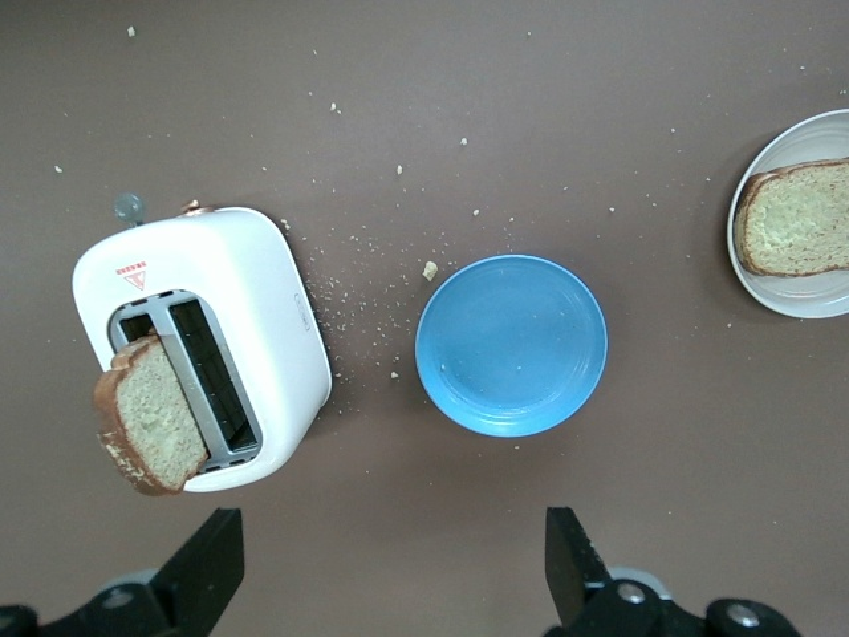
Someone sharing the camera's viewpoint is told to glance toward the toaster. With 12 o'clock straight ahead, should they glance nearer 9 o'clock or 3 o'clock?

9 o'clock

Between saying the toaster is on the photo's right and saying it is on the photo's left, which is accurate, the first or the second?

the second

